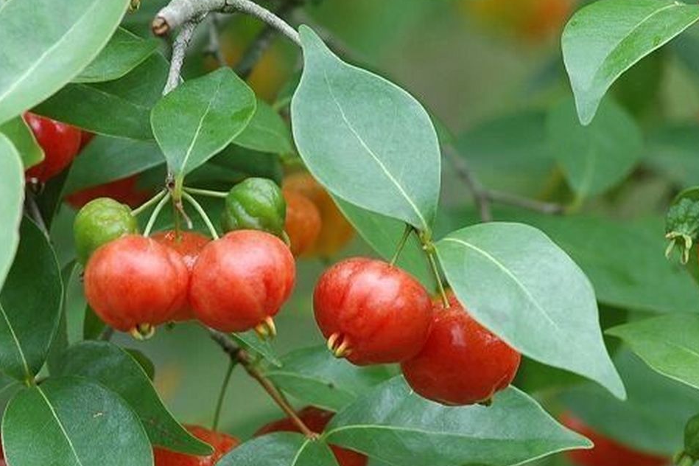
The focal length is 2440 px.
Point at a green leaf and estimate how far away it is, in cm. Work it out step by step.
Location: (448, 432)
Edges: (329, 423), (590, 443)
Size in pixels = sqrt((590 - 329)^2 + (443 - 423)^2) = 262 px
True size: about 4.6 cm
Distance = focal length * true size / size in pixels = 2440 * 4.6 / 262 = 42.8 cm
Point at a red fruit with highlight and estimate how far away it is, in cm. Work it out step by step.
Location: (461, 360)
Edges: (403, 361), (519, 363)
Size in pixels = sqrt((519 - 403)^2 + (363 - 361)^2) = 116 px
True size: about 1.9 cm
Distance = focal length * true size / size in pixels = 2440 * 1.9 / 116 = 40.0 cm
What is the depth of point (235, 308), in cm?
39.1
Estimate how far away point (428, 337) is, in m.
0.41
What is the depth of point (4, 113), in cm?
38.0
